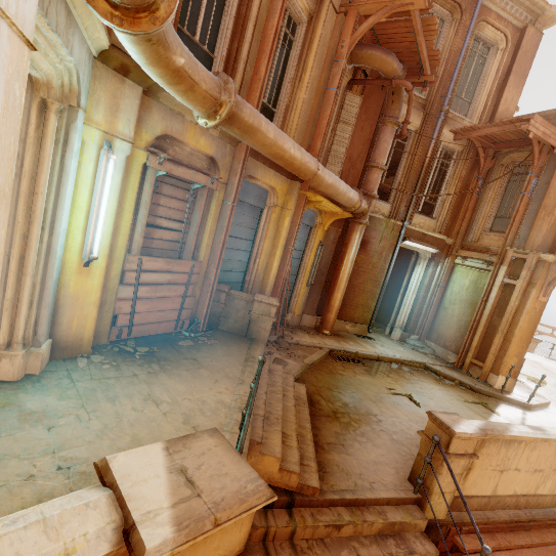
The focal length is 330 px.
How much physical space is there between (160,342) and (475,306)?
11.3 meters

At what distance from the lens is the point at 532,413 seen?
10095mm

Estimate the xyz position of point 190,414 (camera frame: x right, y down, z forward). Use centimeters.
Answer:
(-112, 175, 411)

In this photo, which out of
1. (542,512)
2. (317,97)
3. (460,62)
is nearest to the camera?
(542,512)

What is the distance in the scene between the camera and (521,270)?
11.0 metres

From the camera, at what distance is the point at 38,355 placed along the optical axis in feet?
13.0

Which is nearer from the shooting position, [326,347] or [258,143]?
[258,143]

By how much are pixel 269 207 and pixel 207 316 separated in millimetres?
3242

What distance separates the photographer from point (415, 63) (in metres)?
9.98

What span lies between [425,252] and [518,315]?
3864mm

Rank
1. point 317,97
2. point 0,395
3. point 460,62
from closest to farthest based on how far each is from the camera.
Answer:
point 0,395, point 317,97, point 460,62

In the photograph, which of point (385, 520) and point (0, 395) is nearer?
point (0, 395)

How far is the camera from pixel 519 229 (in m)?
11.6

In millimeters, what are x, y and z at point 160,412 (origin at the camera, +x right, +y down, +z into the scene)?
(-1467, 1669, 3974)

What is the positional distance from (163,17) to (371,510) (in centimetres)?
597

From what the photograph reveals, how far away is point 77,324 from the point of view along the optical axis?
4534 millimetres

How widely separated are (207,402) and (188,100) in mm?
3981

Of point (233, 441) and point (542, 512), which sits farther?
point (542, 512)

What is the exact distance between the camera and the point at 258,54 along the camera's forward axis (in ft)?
20.5

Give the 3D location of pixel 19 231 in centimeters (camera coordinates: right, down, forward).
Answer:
(-281, -50, 347)

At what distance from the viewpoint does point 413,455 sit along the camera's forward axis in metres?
5.93

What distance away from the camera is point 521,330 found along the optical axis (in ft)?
35.4

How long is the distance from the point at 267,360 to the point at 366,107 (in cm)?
887
